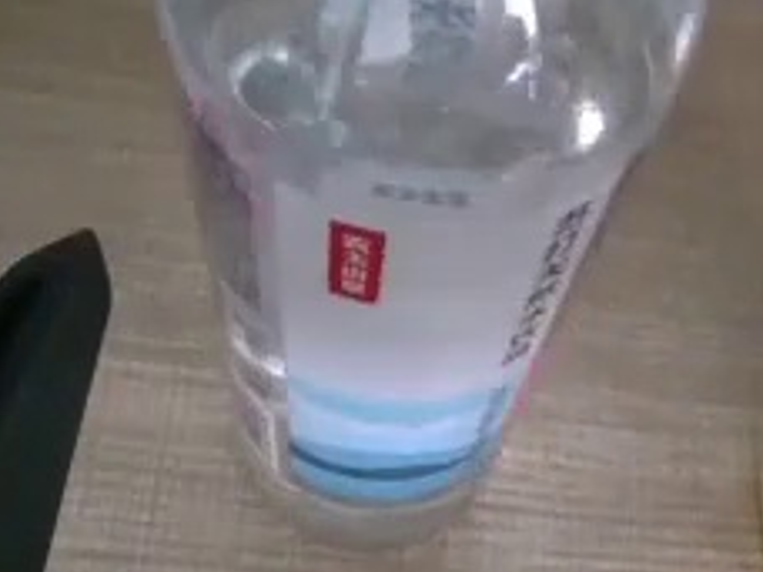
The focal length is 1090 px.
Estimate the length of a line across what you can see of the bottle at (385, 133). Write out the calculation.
Physical size ≈ 5.0 cm
Opposite edges: (192, 133), (654, 133)
Apparent size = 654 − 192 = 462 px
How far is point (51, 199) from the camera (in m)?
0.272
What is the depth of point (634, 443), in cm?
26.6
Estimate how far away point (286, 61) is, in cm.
10.4
